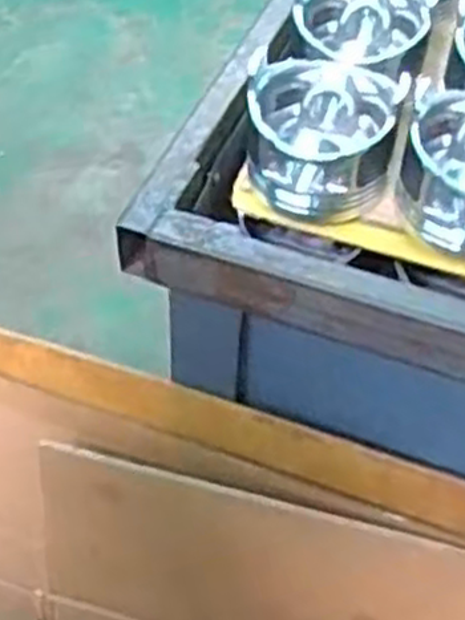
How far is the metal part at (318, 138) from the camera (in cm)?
56.9
